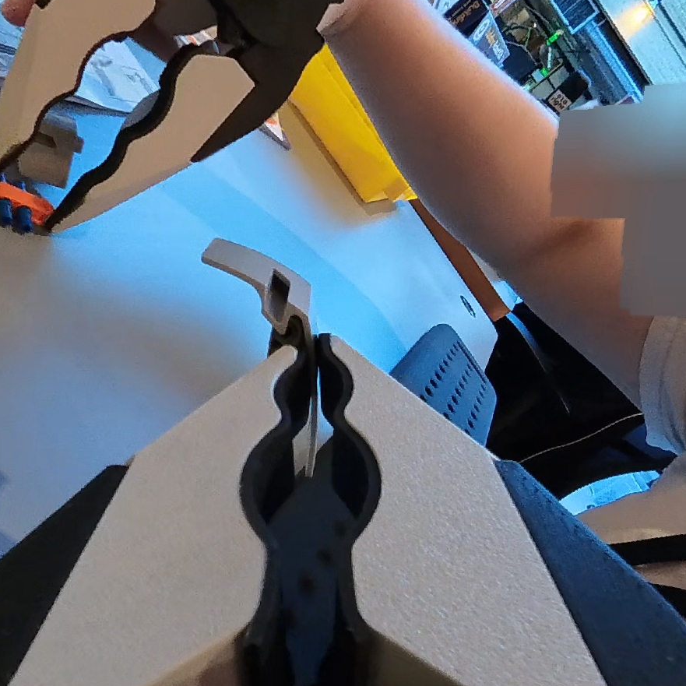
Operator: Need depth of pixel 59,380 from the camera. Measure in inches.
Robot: 8.7 in or so.
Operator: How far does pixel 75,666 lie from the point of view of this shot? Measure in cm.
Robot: I'd say 6.3 cm.
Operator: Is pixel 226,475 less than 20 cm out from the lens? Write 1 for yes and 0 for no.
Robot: 1
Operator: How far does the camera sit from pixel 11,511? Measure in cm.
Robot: It's about 17.6 cm away.
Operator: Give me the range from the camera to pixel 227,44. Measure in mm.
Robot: It's 259 mm away.
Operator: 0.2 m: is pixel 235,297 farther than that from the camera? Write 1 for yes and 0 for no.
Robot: 1
